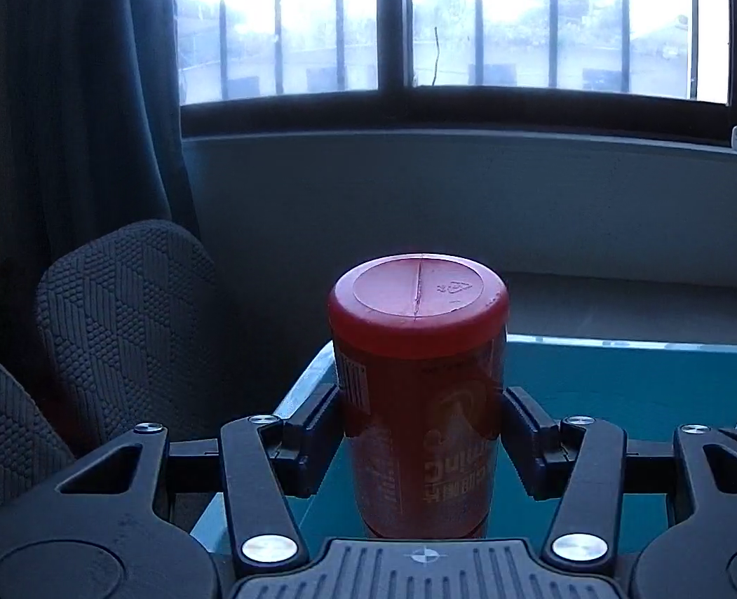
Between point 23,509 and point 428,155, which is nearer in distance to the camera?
point 23,509

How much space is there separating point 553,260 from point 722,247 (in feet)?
1.023

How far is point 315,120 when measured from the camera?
3.350ft

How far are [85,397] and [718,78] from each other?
1.223 metres

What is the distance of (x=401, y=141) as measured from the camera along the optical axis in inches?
34.47

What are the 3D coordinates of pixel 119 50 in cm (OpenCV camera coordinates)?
(-47.2, -44.2, 81.1)

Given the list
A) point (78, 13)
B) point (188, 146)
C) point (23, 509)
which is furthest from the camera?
point (188, 146)

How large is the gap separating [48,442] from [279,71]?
0.853m

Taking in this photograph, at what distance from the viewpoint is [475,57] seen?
3.065ft

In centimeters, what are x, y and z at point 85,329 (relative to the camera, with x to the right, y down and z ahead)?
(-40.8, 4.7, 67.8)

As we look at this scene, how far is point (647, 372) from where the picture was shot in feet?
0.938

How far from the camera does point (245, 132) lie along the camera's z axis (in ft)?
3.543

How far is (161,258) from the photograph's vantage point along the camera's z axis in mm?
846

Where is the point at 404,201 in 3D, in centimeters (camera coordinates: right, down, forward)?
(6.3, -17.2, 91.6)

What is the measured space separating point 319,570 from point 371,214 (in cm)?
90.5

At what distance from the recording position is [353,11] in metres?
0.942

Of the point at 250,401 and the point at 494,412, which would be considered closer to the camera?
the point at 494,412

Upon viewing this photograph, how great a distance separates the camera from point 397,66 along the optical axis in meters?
0.929

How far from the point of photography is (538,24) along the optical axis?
0.873 meters

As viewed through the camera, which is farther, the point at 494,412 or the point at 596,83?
the point at 596,83

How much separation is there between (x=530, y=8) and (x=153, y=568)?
1.051 meters

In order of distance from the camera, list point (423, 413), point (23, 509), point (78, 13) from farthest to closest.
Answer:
point (78, 13) → point (423, 413) → point (23, 509)

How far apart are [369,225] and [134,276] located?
42.7cm
